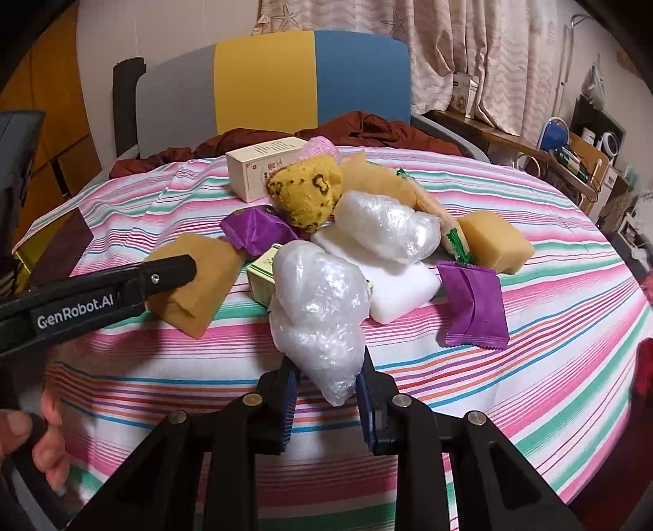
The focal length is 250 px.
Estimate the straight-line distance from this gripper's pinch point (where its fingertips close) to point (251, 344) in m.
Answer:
0.048

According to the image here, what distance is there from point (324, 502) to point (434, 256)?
19.8cm

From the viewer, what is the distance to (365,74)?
668 mm

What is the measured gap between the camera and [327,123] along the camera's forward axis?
507mm

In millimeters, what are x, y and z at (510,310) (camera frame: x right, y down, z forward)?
(149, 19, 162)

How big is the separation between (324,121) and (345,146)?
49.8 centimetres

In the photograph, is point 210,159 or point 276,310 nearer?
point 276,310

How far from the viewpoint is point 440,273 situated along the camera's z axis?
16.3cm

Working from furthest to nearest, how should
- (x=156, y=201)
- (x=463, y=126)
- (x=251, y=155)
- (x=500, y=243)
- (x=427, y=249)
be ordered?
1. (x=463, y=126)
2. (x=156, y=201)
3. (x=251, y=155)
4. (x=500, y=243)
5. (x=427, y=249)

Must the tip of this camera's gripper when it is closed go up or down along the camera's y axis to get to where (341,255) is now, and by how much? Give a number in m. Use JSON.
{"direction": "up", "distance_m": 0.058}

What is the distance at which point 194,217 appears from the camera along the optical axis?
237 millimetres

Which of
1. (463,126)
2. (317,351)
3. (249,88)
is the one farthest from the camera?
(463,126)

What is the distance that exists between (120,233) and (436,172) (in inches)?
17.69

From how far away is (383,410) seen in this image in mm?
72

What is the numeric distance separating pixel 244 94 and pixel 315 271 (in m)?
0.928

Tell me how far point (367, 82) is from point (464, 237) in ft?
2.851

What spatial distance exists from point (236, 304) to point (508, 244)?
22.4 centimetres

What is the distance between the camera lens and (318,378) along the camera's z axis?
8.7 centimetres

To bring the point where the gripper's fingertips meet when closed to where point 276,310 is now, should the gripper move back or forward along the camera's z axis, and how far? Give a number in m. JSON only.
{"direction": "back", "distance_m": 0.036}

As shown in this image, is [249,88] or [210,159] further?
[249,88]

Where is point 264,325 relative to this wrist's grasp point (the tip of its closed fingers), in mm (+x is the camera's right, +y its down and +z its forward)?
(-39, -12, 23)

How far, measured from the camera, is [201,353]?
137 millimetres

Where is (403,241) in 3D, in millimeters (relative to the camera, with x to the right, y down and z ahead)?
(48, -28, 148)

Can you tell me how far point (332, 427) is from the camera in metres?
0.112

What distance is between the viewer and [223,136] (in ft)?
1.254

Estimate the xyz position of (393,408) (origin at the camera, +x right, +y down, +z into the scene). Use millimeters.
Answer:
(22, 39, 72)

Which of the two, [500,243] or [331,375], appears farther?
[500,243]
